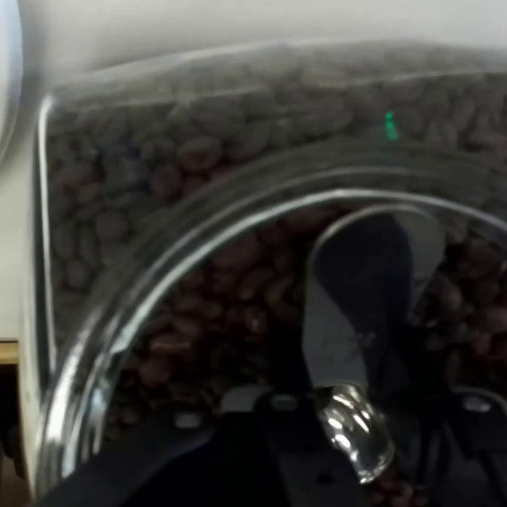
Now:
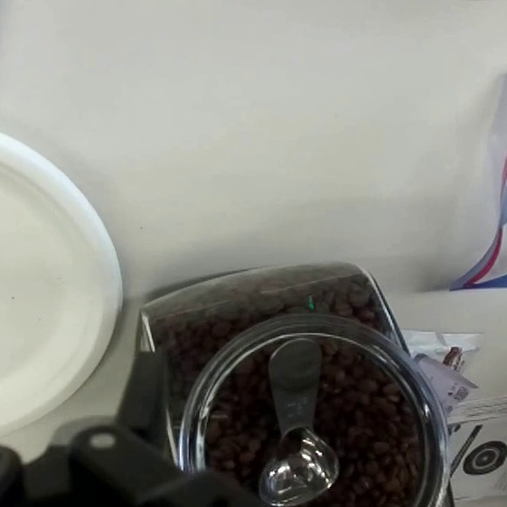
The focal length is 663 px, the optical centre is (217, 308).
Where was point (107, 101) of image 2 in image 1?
out of view
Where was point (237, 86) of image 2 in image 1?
out of view
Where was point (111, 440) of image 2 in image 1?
on the gripper
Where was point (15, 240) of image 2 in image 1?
out of view
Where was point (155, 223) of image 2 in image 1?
out of view
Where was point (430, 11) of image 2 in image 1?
out of view
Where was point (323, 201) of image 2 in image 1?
out of view
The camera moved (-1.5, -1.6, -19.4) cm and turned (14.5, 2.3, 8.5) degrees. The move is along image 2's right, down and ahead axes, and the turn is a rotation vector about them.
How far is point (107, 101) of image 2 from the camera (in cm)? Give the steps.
Match in image 1: out of view, so can't triangulate
Estimated depth ≈ 34.0 cm
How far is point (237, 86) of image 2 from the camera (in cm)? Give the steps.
Match in image 1: out of view, so can't triangulate
Estimated depth ≈ 35.0 cm
